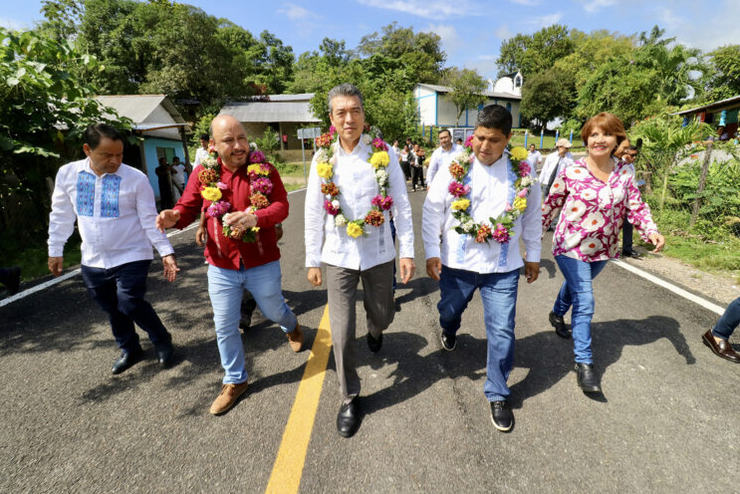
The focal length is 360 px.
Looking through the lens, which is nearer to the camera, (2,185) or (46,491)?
(46,491)

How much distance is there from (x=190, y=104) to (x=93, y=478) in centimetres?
4052

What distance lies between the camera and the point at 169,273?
3.01m

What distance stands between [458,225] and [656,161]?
9137mm

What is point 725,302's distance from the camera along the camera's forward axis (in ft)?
14.2

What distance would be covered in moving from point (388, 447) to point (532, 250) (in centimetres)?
171

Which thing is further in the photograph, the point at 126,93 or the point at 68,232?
the point at 126,93

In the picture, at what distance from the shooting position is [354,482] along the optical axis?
2055 mm

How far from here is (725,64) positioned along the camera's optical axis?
30.2 metres

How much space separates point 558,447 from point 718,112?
3314cm

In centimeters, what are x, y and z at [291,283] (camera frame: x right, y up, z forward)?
(-112, -51, 518)

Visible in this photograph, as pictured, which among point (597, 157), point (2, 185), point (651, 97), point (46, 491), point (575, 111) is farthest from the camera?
point (575, 111)

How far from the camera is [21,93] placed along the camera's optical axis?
20.5 ft

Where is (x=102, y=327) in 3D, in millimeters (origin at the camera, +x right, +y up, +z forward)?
(-2880, -861, 3943)

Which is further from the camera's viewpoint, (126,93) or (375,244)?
(126,93)

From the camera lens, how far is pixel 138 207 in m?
3.04

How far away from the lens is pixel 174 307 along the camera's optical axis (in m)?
4.38

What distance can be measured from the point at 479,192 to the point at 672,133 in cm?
914

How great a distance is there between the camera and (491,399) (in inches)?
99.8

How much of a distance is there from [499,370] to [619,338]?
1867 mm

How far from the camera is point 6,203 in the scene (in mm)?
6895

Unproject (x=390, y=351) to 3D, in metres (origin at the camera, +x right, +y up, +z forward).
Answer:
(0.20, -0.97, 3.39)

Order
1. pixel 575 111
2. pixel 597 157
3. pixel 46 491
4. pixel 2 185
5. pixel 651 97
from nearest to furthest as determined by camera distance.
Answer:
pixel 46 491 < pixel 597 157 < pixel 2 185 < pixel 651 97 < pixel 575 111
